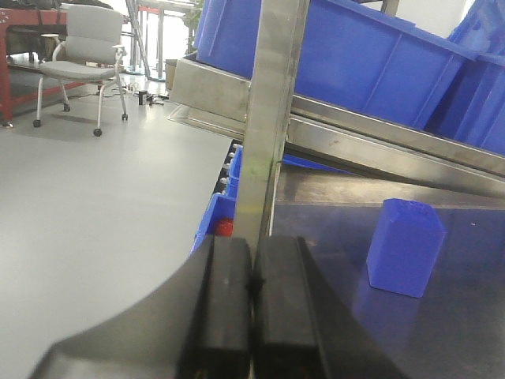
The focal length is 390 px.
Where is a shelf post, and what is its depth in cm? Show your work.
Position in the image: (269, 118)
Edges: (246, 123), (286, 130)
Apparent span = √((286 − 246)² + (130 − 123)²) = 41 px
True span ≈ 6.0 cm
Depth = focal length × true span / apparent span = 390 × 6.0 / 41 = 57.1 cm
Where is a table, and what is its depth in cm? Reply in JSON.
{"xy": [473, 335], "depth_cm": 29.8}
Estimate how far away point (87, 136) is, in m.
2.712
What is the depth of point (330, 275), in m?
0.344
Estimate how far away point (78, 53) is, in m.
2.915
